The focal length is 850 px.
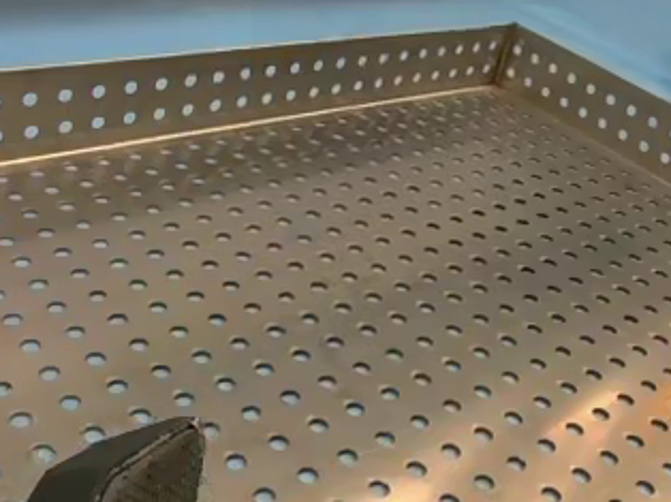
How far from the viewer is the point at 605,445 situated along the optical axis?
0.880 ft

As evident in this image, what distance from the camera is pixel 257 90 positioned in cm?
41.4

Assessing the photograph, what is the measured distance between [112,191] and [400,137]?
15.5cm

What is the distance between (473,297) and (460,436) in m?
0.078

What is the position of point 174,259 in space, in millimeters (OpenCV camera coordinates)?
(-59, 4, 317)

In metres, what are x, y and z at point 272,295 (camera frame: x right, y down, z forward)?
(-0.022, 0.017, 0.308)

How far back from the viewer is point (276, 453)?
0.244m

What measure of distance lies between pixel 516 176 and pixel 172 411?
0.236 m

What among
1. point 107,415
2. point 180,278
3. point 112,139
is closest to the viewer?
point 107,415

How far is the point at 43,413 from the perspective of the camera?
245 mm

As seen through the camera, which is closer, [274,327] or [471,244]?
[274,327]

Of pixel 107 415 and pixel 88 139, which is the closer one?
pixel 107 415

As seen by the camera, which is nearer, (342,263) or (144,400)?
(144,400)

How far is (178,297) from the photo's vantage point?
298 mm

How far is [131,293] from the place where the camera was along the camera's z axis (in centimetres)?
29.6

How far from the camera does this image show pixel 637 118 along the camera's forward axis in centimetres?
45.5

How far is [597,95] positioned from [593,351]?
0.210m

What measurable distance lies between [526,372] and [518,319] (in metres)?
0.032

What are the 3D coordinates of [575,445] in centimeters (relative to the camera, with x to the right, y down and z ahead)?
(7.8, 6.4, 26.6)

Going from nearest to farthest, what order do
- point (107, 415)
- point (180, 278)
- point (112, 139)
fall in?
point (107, 415), point (180, 278), point (112, 139)

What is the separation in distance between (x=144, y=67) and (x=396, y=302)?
0.153 metres

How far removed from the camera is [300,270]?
1.061ft

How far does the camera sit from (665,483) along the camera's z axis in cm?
25.7
